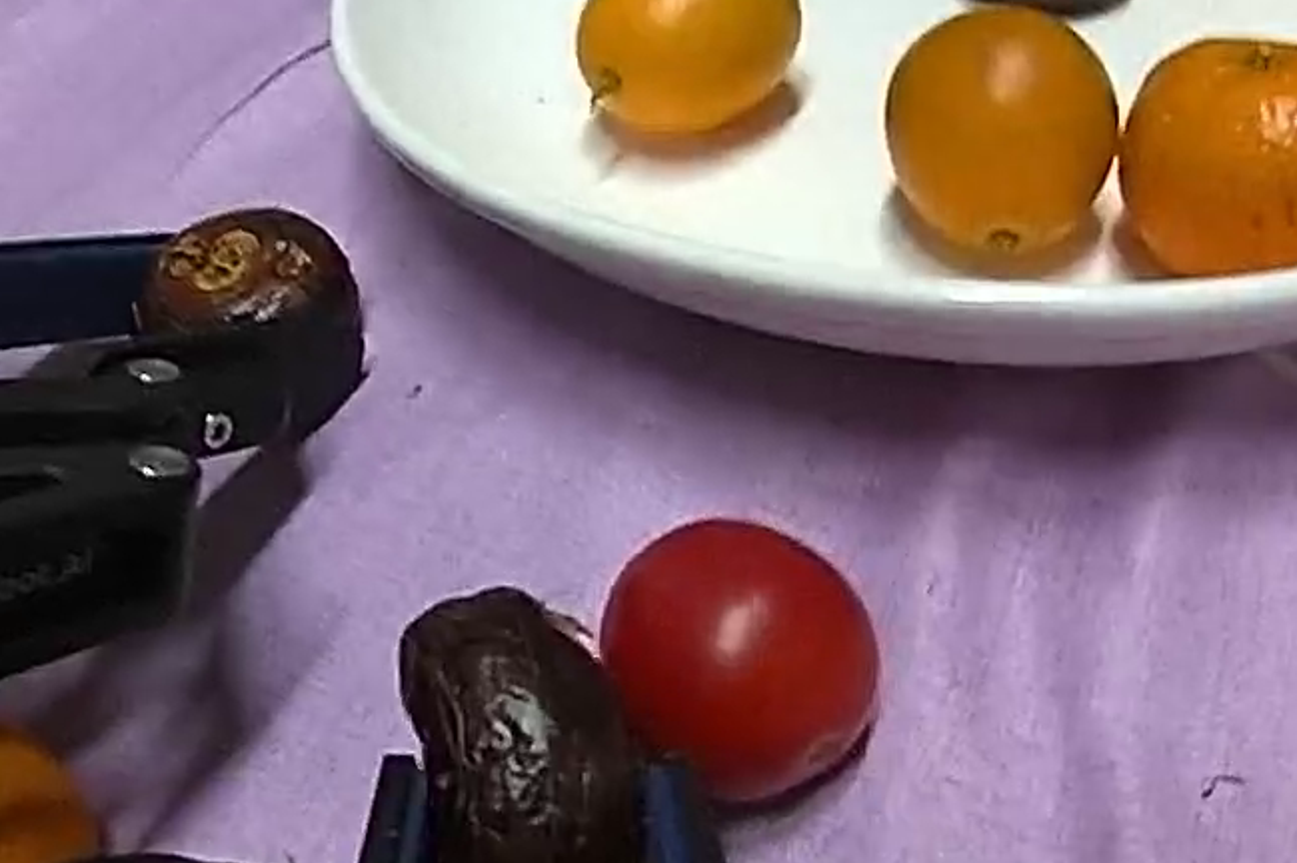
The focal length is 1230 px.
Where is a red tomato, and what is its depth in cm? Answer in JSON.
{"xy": [744, 662], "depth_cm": 12.6}
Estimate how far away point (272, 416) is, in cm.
17.5
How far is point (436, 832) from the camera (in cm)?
11.7
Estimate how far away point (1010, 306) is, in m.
0.14
